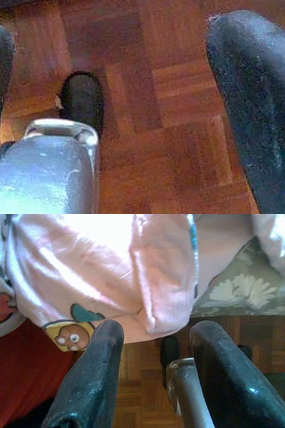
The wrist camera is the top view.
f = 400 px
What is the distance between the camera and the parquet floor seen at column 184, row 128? 696 millimetres, roughly.
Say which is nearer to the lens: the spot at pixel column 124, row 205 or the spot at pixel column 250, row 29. The closer one is the spot at pixel column 250, row 29.
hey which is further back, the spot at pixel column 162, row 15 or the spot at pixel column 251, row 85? The spot at pixel column 162, row 15 is further.
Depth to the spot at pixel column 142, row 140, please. Its depth is about 695 millimetres.
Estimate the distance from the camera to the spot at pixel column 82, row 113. Somewhere near 619 millimetres.
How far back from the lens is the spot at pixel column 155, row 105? Maybe 683 millimetres.
